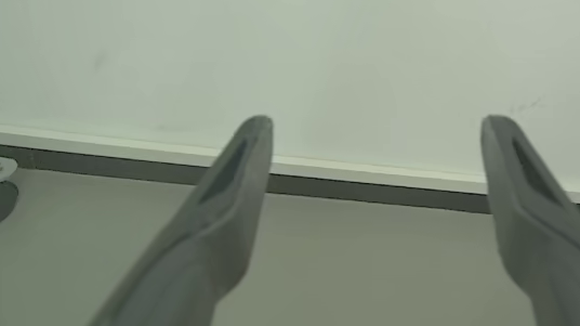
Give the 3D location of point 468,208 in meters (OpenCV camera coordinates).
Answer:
(0.284, 0.073, 0.809)

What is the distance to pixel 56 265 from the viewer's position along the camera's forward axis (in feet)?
2.32

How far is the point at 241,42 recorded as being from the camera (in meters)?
0.67

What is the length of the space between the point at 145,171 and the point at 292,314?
1.014 ft

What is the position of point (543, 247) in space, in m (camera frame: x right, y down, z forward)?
(0.042, 0.014, 0.082)

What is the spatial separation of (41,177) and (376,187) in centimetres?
48.5

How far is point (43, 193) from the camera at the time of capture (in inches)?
31.14

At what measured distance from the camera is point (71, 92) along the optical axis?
0.74 metres

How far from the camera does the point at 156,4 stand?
649 millimetres

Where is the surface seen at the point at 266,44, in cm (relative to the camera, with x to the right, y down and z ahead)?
(-2.8, -15.1, 66.9)

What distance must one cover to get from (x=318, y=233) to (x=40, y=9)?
18.19 inches

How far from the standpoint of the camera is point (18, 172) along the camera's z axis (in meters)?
0.81

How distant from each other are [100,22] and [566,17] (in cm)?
58.2

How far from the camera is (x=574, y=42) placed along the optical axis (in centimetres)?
62.0

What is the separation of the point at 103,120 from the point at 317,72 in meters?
0.31

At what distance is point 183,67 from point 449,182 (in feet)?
1.35

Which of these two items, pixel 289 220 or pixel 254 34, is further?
pixel 289 220

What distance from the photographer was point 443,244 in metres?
0.77

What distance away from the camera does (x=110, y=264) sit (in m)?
0.71

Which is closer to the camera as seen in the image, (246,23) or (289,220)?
(246,23)
